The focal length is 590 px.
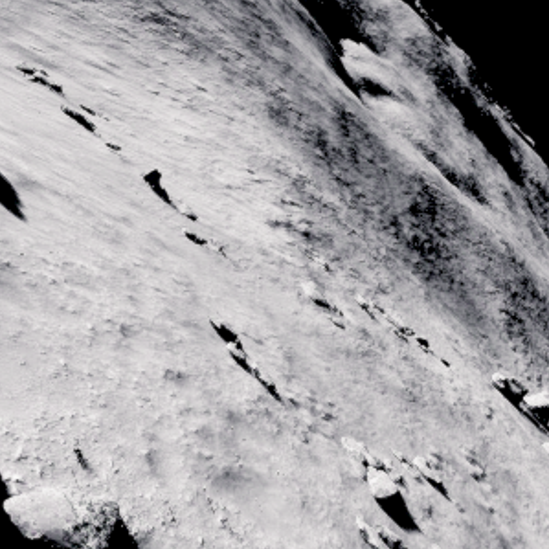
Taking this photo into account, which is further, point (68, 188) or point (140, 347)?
point (68, 188)

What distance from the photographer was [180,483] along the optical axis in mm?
6548

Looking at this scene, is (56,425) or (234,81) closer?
(56,425)

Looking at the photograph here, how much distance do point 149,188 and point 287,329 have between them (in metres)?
6.92

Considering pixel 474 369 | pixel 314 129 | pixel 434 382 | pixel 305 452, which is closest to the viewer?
pixel 305 452

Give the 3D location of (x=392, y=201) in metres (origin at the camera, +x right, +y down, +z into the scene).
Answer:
(12.91, -7.73, 68.63)

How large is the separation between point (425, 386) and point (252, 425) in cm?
1592

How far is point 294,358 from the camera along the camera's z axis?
14922 mm

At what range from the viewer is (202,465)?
7229mm

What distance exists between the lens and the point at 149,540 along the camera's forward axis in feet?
17.7

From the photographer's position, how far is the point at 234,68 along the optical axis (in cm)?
5384

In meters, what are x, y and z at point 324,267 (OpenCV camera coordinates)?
(2.39, -0.19, 29.84)

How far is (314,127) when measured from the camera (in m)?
61.8

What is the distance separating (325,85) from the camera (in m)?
78.2

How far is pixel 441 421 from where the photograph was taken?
21.2m

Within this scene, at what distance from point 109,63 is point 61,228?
87.3 ft

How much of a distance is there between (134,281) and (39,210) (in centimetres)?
212

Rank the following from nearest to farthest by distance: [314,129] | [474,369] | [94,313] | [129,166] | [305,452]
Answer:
1. [94,313]
2. [305,452]
3. [129,166]
4. [474,369]
5. [314,129]

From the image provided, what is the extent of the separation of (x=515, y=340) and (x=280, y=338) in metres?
66.0

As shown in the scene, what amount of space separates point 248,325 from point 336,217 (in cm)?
3014

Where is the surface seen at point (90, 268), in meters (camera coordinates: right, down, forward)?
(-3.19, -0.06, 10.02)

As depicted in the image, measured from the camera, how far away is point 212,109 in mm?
40920

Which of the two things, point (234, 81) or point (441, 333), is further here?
point (234, 81)
